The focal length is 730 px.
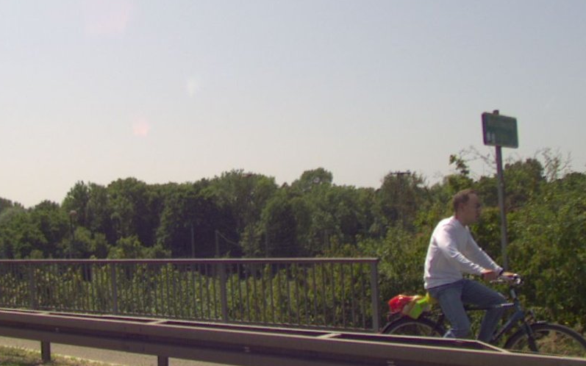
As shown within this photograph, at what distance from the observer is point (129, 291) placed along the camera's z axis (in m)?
11.2

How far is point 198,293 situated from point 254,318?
125 cm

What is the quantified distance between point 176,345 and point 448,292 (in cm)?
244

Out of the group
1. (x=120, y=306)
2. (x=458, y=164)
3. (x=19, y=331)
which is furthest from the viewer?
(x=458, y=164)

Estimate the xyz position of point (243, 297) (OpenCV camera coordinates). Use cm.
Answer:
(-75, 163, 1069)

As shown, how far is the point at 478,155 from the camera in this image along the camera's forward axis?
14.4 meters

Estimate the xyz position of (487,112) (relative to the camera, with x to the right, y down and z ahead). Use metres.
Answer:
(1.99, -0.70, 8.28)

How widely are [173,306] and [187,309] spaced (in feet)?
1.54

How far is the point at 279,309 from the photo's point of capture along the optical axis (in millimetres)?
10331

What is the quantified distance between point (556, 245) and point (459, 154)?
6543 millimetres

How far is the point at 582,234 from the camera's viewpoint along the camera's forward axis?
827 centimetres

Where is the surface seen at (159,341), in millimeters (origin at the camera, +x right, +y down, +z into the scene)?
(-1275, 1461, 6786)

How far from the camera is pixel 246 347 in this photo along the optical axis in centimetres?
613

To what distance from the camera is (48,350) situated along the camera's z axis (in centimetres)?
828

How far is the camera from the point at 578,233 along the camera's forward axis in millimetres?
9058

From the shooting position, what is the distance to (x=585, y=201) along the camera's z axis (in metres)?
9.10

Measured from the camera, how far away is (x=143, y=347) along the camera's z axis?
6.78m

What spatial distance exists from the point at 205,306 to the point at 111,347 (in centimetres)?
416

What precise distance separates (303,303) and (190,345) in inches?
161

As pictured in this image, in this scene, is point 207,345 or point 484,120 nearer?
point 207,345

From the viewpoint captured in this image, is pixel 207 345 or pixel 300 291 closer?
pixel 207 345

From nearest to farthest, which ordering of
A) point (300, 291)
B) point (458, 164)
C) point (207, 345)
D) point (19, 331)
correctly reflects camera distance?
1. point (207, 345)
2. point (19, 331)
3. point (300, 291)
4. point (458, 164)
